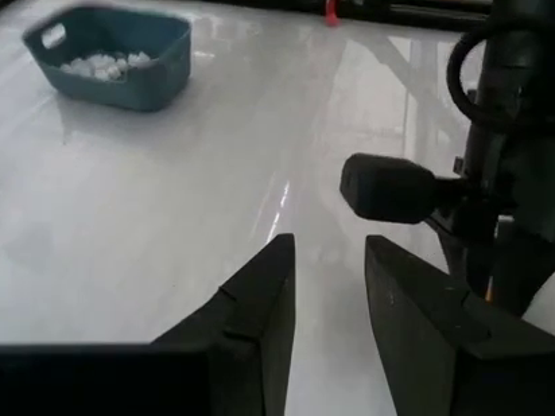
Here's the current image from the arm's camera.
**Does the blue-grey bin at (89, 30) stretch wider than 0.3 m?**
no

